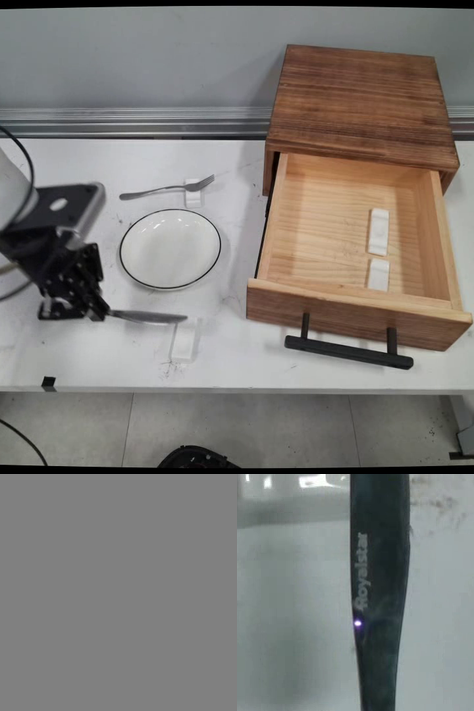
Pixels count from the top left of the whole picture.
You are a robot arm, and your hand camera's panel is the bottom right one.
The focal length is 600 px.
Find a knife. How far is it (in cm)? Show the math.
Location: (376, 607)
Endpoints: (350, 575), (407, 575)
Size in the image = 407 - 350 = 57 px
True size ≈ 1.5 cm
Distance from the camera = focal length * true size / size in the image = 600 * 1.5 / 57 = 15.8 cm
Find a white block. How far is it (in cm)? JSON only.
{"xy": [286, 477], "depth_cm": 25.7}
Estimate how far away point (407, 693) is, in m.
0.270
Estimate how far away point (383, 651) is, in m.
0.167
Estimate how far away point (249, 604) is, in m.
0.266
